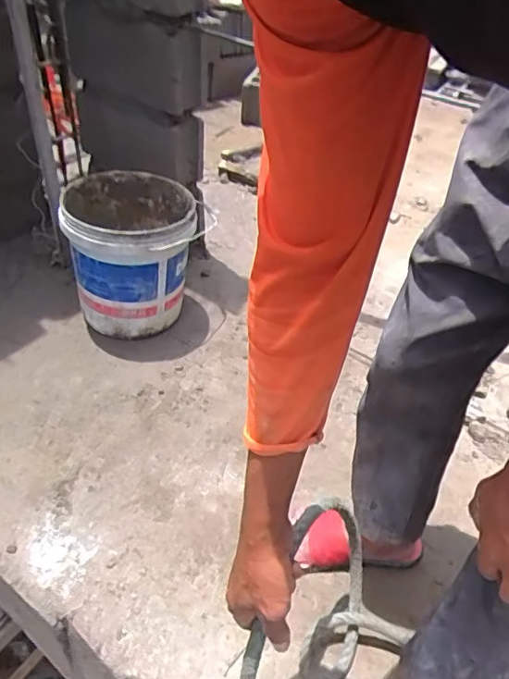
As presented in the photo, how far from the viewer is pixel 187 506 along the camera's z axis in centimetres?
105.3

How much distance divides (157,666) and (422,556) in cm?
51.1

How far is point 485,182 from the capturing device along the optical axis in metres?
0.549

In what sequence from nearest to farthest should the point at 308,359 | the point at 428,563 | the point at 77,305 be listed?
the point at 308,359
the point at 428,563
the point at 77,305

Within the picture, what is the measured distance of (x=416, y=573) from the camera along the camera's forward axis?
3.270ft

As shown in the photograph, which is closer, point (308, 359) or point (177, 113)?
point (308, 359)

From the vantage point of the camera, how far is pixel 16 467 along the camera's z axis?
108.9cm

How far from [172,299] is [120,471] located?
1.561 feet

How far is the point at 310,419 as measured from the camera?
456mm

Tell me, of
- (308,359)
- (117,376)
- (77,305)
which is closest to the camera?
(308,359)

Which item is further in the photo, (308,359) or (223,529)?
(223,529)

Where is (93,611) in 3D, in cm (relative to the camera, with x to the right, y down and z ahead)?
(-26.9, 45.3, 89.2)

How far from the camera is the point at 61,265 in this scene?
158.5 centimetres

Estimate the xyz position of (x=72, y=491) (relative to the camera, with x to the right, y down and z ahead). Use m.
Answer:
(-0.359, 0.301, 1.056)

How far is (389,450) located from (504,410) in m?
0.670

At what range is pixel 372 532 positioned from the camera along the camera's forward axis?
91.3cm

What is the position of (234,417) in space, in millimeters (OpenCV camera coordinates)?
(-45, 179, 1222)

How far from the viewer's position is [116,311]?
1321mm

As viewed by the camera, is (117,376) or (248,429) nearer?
(248,429)

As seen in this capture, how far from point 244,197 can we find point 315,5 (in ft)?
6.042

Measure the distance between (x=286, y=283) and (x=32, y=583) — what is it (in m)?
0.810

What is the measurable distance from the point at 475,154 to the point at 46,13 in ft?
4.652

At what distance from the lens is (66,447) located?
113.0 cm
